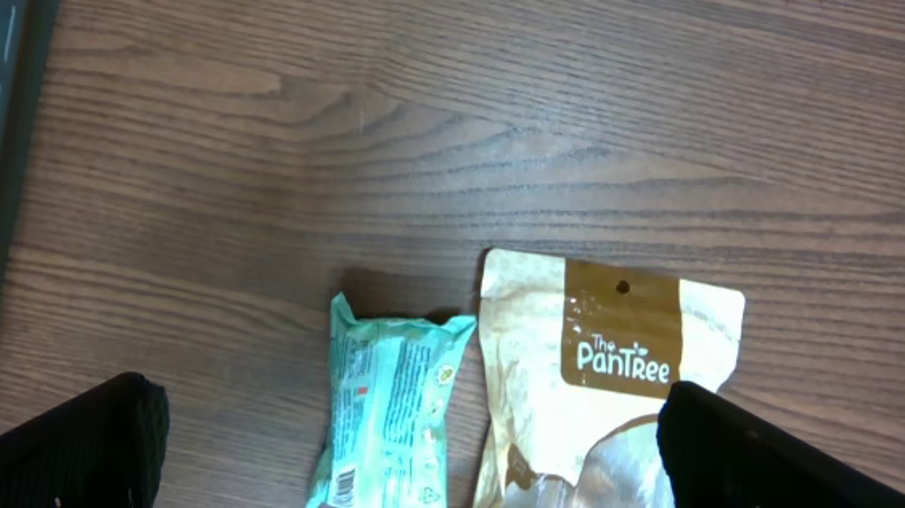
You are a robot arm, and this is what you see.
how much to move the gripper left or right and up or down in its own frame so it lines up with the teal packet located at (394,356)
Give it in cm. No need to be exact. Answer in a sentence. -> It's 1 cm left and 11 cm down.
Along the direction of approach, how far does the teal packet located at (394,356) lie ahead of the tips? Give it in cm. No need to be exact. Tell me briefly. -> Roughly 14 cm.
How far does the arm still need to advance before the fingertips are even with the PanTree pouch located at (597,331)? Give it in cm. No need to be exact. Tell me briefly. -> Around 15 cm forward.
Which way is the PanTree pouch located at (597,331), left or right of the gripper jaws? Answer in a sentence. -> Pretty sure it's right.
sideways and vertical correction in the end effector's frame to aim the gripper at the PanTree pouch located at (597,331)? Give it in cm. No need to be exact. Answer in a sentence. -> Go 10 cm right and 10 cm down.
